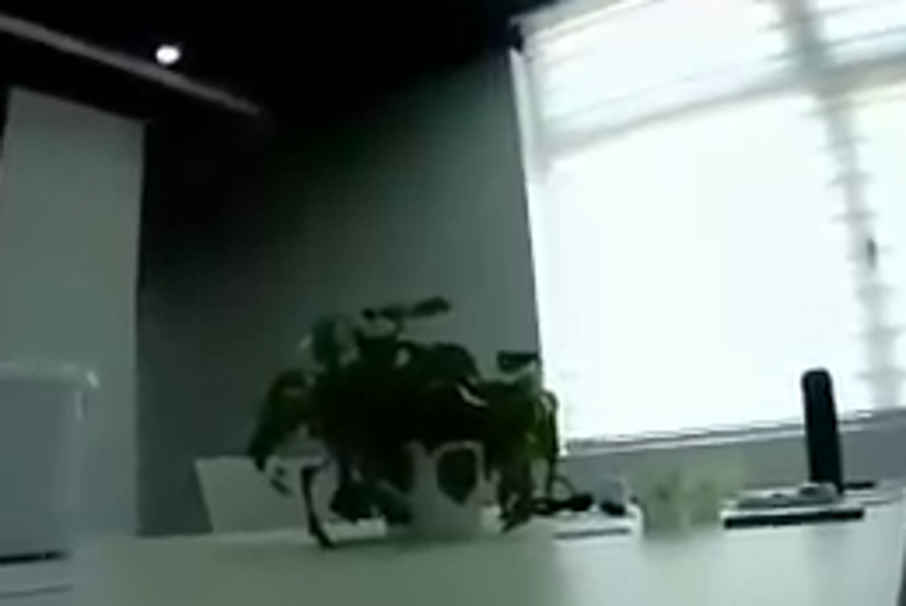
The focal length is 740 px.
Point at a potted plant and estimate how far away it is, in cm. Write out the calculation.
Position in the image: (407, 422)
Edges: (255, 431), (555, 408)
Size in pixels = sqrt((555 - 255)**2 + (431 - 408)**2) = 301 px
Physical size ~ 40.6 cm
Depth = focal length * physical size / size in pixels = 740 * 40.6 / 301 = 99.8 cm
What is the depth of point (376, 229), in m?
3.02
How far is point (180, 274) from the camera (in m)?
3.77
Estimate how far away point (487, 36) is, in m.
2.74
